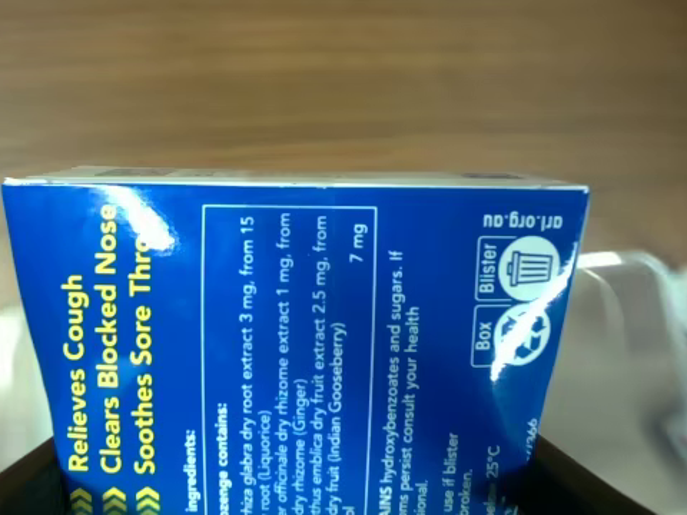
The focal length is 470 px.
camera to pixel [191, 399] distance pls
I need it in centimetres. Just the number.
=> 6.6
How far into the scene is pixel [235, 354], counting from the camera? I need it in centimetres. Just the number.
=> 6.6
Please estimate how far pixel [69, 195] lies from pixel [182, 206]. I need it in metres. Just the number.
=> 0.015
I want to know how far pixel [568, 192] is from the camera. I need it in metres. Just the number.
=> 0.067
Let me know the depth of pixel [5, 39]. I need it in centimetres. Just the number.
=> 28.0
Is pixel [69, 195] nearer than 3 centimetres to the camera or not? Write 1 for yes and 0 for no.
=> 0
